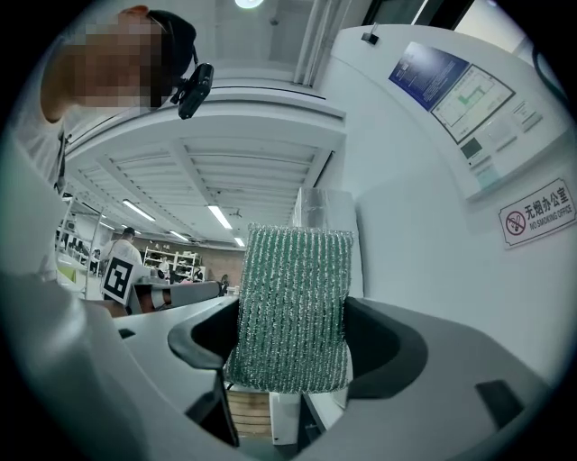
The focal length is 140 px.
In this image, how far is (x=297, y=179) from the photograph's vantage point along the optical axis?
2055 millimetres

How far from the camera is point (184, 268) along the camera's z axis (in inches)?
164.27

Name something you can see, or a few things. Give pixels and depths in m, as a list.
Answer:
- scrubber (289, 302): 0.076 m

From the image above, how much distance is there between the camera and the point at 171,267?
3989 mm

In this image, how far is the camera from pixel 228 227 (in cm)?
300.1

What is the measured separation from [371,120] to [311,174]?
1105 mm

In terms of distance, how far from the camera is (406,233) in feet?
1.628

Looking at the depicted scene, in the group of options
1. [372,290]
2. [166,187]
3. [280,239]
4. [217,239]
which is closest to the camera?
[280,239]

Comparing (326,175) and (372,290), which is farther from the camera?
(326,175)

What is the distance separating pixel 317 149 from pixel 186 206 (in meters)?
3.038

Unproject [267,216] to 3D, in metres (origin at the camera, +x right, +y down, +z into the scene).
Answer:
(-0.551, -0.352, 3.260)

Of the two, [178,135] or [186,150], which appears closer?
[178,135]

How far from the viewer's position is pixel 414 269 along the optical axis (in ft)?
1.414

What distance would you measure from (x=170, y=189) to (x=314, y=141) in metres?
2.757

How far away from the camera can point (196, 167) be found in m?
1.751

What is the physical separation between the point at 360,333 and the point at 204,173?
2.487 meters

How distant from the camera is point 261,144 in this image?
4.820ft

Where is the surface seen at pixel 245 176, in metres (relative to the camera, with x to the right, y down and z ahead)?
(-0.696, -0.851, 1.998)
